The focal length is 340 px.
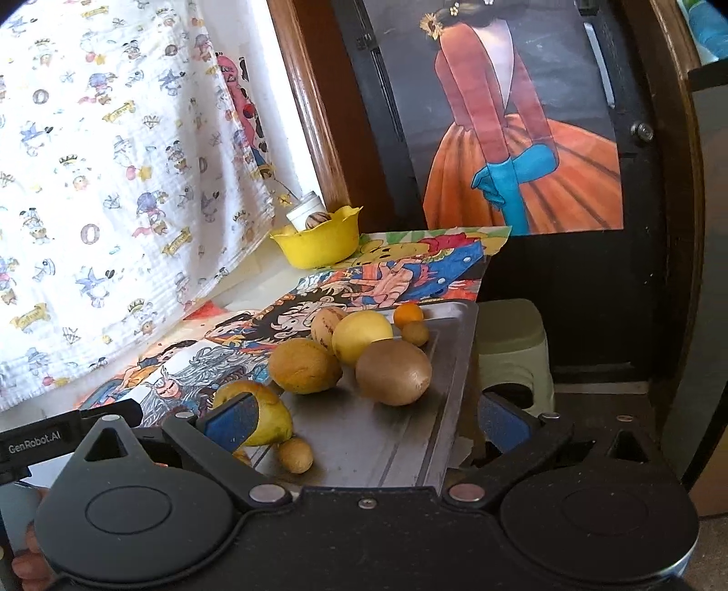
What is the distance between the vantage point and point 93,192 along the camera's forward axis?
38.9 centimetres

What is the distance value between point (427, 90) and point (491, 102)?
0.586ft

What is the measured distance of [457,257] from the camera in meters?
0.480

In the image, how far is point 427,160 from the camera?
0.887 meters

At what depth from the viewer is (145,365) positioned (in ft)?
1.593

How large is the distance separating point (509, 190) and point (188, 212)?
2.573 feet

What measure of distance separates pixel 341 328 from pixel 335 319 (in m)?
0.042

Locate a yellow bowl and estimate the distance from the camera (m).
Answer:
(319, 243), 0.674 m

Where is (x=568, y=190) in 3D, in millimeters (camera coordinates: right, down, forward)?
(534, -329, 753)

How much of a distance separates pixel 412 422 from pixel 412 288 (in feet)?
0.863

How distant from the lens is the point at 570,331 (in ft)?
3.069

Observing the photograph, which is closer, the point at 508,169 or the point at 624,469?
the point at 624,469

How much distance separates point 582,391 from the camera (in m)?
0.960

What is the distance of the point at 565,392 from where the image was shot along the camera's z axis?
988mm

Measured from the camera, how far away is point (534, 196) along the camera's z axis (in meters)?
0.803

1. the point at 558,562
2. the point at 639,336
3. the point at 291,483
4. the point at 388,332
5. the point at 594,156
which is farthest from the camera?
the point at 639,336

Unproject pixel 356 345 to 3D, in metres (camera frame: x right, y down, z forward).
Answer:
(-0.010, 0.028, 0.308)

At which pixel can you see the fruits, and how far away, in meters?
(394, 372), 0.249 meters

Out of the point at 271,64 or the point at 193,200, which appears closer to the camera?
the point at 193,200

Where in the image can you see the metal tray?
(451, 364)
